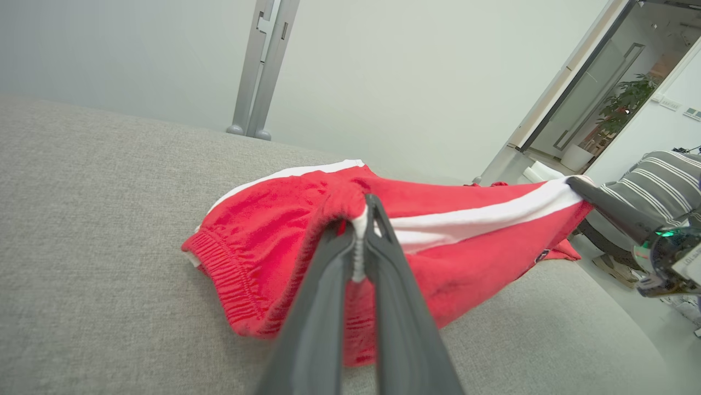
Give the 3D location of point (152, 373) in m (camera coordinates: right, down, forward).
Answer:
(-0.105, 0.097, 0.132)

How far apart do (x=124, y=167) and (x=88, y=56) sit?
447 millimetres

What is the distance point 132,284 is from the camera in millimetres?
160

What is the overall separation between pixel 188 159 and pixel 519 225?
31.7 cm

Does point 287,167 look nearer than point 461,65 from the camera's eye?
Yes

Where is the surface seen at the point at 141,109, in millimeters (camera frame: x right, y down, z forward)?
(-459, -169, 563)

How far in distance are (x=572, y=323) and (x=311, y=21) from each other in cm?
70.7

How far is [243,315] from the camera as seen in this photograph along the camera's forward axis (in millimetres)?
157

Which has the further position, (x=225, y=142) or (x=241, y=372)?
(x=225, y=142)

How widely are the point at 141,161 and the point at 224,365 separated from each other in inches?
8.09

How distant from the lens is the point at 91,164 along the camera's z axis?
21.9 cm

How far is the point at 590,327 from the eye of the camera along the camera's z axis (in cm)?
34.4

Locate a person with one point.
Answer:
(657,181)

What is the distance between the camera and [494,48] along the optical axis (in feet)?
2.645

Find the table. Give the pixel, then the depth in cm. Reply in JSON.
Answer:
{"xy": [82, 219], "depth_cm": 17.8}

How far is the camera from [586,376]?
27.1 centimetres

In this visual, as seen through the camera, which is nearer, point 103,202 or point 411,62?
point 103,202

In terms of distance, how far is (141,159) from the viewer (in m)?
0.249

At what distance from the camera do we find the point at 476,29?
74.8 centimetres
